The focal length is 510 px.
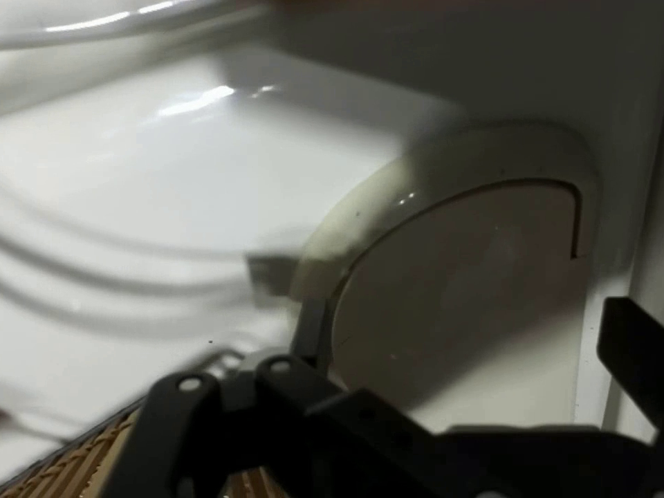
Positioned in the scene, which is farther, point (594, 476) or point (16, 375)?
point (16, 375)

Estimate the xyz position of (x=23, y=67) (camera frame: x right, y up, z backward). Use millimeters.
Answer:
(-84, 49, -146)

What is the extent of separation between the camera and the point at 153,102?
155mm

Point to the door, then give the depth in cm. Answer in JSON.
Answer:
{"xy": [466, 277], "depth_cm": 20.6}

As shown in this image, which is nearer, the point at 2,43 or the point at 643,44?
the point at 2,43

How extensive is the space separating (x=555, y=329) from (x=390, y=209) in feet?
0.407

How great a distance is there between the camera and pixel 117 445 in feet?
0.719

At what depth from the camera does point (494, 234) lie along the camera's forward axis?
195 mm

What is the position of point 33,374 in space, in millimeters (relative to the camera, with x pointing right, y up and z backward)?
(-121, -51, -217)

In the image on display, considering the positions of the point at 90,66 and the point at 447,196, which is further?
the point at 447,196

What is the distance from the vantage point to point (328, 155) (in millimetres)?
173

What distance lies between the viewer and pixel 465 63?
0.522ft

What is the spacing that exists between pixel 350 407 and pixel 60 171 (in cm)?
12.4

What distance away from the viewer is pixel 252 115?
16.1 centimetres

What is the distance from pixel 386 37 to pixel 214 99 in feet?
0.181

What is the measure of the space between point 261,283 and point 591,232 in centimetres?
13.9

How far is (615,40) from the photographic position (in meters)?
0.161

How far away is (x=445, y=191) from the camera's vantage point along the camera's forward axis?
179 millimetres
